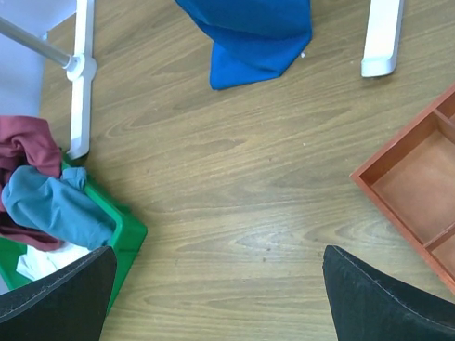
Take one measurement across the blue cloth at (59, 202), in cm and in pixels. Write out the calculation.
Physical size ≈ 10.4 cm
Edge pixels: (49, 234), (72, 168)
Size in pixels = sqrt((72 - 49)^2 + (234 - 168)^2) = 70 px
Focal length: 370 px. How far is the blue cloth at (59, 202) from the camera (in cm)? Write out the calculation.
Depth = focal length * physical size / size in pixels = 370 * 10.4 / 70 = 55.0 cm
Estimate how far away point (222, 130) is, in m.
0.49
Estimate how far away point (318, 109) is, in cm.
42.1
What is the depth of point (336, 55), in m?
0.42
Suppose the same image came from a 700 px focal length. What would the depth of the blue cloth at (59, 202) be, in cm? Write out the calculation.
Depth = focal length * physical size / size in pixels = 700 * 10.4 / 70 = 104.0 cm
